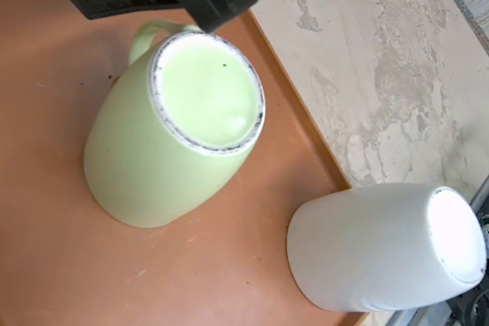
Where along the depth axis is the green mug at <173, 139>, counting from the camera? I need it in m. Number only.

0.151

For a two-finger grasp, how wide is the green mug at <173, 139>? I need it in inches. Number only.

2.9

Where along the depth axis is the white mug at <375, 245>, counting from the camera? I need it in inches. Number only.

8.5

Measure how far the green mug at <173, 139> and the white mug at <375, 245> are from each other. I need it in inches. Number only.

5.7

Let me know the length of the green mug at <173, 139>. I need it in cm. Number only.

11.4

